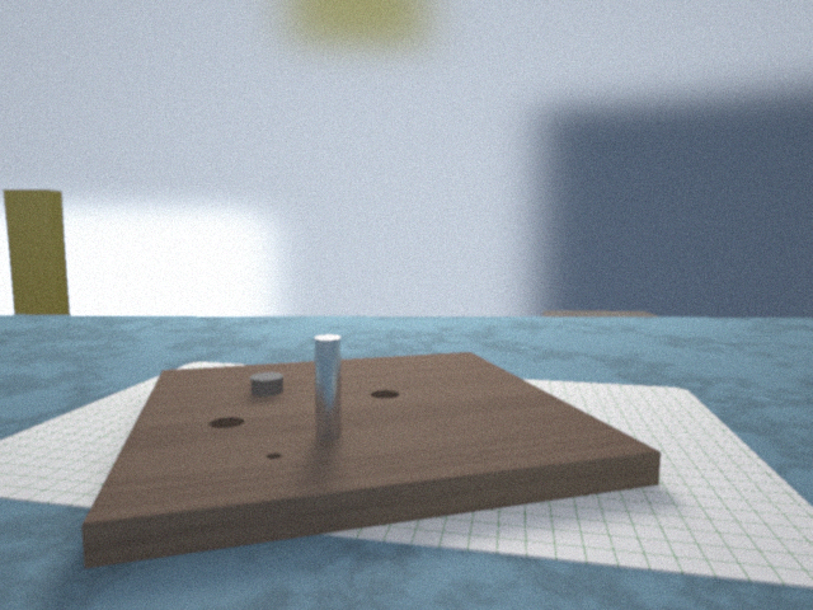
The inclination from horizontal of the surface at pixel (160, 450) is 0 deg.
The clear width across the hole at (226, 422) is 1.6 centimeters.
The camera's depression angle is 8 deg.
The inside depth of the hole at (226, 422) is 0.4 centimeters.
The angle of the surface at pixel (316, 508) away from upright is 0 deg.
